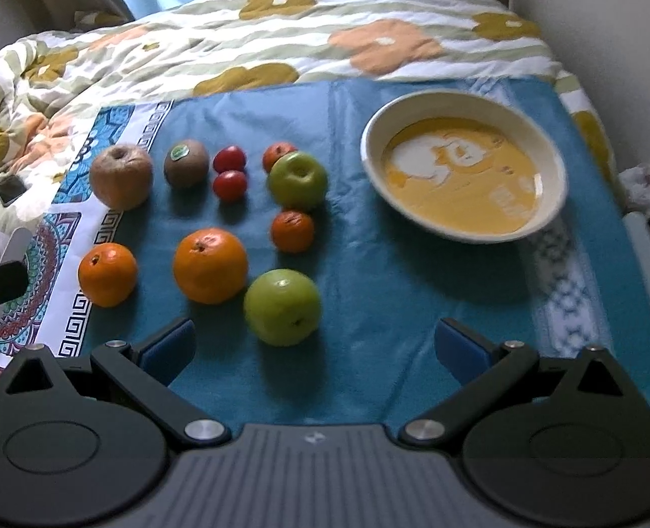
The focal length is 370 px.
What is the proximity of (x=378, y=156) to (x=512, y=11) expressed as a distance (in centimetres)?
138.1

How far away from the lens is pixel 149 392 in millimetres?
70

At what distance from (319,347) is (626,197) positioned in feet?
2.67

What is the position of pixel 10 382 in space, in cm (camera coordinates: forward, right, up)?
(6.1, -7.2, -3.0)

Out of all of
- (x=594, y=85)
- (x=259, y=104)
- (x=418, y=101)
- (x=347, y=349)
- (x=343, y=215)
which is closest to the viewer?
(x=347, y=349)

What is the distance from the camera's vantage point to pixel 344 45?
32.03 inches

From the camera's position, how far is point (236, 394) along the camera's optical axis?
10.12 inches

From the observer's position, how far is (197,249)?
0.27m

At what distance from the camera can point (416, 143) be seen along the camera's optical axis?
0.36 m

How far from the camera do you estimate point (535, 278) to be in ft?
0.93

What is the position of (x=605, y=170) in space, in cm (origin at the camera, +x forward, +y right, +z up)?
(56.9, 55.5, 17.0)

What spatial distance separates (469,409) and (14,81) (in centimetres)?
132.1

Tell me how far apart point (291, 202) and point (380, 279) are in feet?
0.32

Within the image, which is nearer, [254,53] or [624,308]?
[624,308]

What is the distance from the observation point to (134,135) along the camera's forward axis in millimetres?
428

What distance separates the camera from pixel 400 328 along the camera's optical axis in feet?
0.90

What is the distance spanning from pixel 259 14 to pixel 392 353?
114.0 centimetres

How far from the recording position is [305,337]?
0.850 ft

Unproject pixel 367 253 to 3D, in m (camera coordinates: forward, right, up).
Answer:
(0.308, 0.035, 0.008)

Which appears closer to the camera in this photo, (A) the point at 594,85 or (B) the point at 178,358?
(B) the point at 178,358

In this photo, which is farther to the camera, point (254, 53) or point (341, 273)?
point (254, 53)

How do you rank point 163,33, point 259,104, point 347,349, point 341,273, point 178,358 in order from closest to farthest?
1. point 178,358
2. point 347,349
3. point 341,273
4. point 259,104
5. point 163,33

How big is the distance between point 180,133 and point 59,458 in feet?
1.45
